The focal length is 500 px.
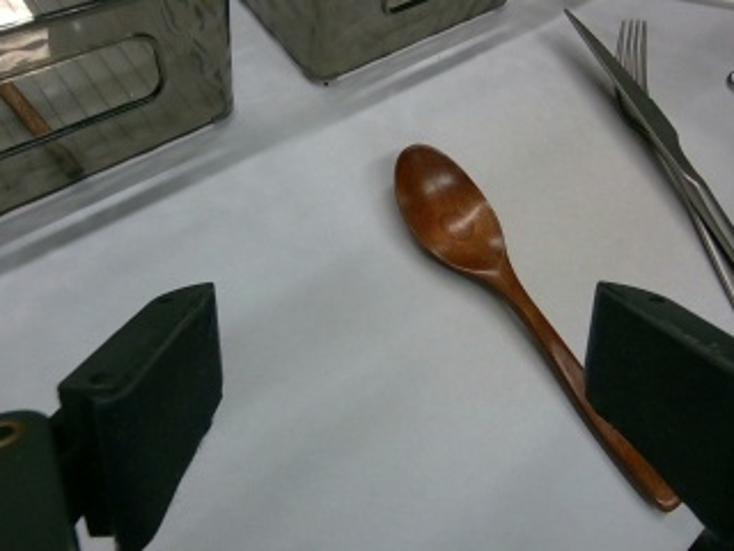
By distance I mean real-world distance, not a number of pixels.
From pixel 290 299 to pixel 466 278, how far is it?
3.15 inches

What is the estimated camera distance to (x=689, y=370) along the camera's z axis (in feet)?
0.244

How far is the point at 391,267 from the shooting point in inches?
8.71

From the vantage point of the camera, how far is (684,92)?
311mm

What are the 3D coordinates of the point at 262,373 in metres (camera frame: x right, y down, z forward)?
(-0.040, 0.038, 0.192)

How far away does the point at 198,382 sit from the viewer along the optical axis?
0.285 ft

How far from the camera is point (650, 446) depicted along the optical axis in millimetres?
83

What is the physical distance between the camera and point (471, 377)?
20.8 cm

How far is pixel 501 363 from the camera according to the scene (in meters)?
0.213

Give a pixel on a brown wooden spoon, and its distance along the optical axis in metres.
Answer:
(498,269), 0.218 metres

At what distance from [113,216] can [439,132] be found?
160 mm

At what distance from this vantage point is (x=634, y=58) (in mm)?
315

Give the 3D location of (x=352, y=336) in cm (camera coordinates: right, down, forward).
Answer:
(-0.6, 2.5, 20.5)

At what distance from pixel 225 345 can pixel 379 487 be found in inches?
3.11

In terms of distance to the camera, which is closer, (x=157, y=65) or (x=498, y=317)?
(x=157, y=65)

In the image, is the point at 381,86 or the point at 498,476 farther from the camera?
the point at 381,86

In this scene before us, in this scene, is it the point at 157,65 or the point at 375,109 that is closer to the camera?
the point at 157,65

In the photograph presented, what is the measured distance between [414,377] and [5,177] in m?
0.172
